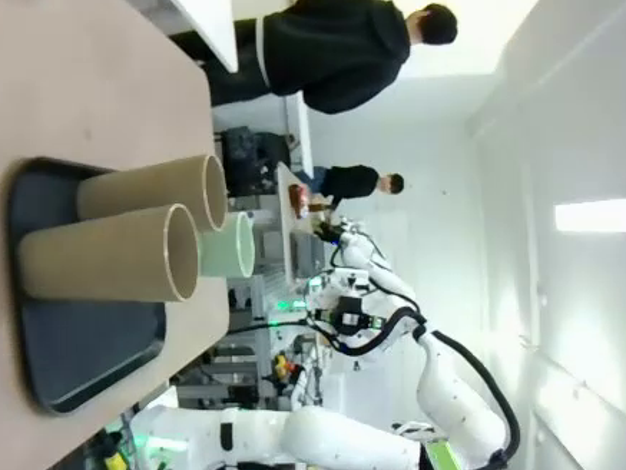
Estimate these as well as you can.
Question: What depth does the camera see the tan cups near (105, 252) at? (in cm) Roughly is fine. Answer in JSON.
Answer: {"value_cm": 41}

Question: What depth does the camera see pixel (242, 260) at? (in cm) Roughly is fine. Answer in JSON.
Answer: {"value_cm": 71}

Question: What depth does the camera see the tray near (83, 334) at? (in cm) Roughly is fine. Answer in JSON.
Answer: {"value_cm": 54}

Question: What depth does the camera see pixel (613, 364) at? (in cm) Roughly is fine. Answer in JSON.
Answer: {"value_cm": 286}

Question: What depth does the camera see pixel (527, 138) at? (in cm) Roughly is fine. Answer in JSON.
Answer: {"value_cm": 418}

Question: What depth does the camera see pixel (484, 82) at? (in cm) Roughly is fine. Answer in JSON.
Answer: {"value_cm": 431}

